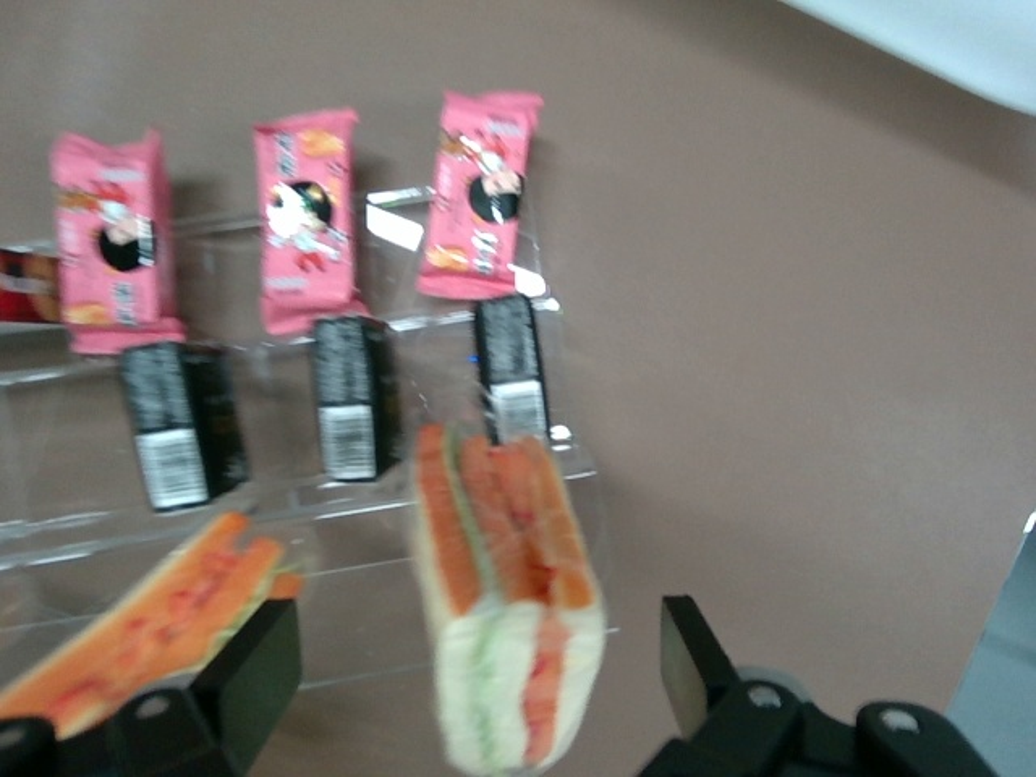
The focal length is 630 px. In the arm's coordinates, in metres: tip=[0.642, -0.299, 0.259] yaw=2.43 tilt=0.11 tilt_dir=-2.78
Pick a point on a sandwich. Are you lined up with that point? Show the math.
Sandwich: at (510, 607)
Going straight down, the gripper lands at: (486, 588)
Error right in the image ≈ 0.006 m
Error up in the image ≈ -0.004 m
Image right, in the arm's axes = (cos(yaw), sin(yaw)) = (cos(2.43), sin(2.43)) = (-0.757, 0.653)
Image up, in the arm's axes = (-sin(yaw), cos(yaw)) = (-0.653, -0.757)
Move = error right × image right + error up × image up = 0.006 × (-0.757, 0.653) + (-0.004) × (-0.653, -0.757) = (-0.002, 0.007) m
Target = tip + move = (0.642, -0.299) + (-0.002, 0.007) = (0.640, -0.292) m
Distance to move = √((-0.002)² + 0.007²) = 0.007 m
Lined up (within 0.02 m)? 0.007 < 0.02, so yes
